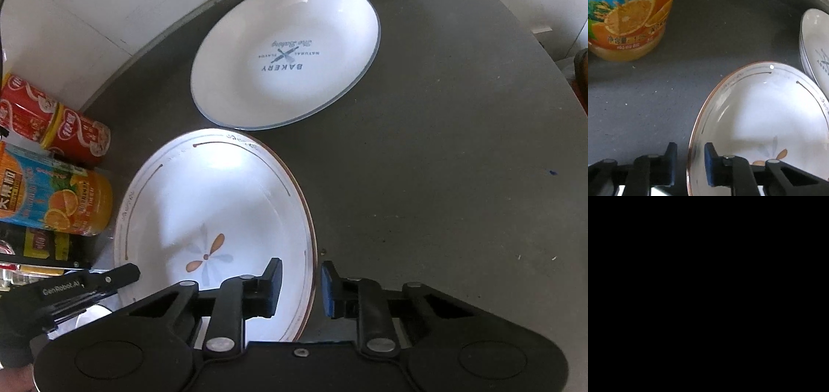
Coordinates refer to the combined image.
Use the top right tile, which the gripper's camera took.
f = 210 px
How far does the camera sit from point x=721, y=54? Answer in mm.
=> 213 mm.
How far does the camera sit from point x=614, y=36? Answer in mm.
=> 125 mm.
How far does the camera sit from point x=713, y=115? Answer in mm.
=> 177 mm.
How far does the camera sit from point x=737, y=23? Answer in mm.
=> 232 mm.
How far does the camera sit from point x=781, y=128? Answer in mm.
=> 216 mm.
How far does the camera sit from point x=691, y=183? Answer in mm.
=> 139 mm.
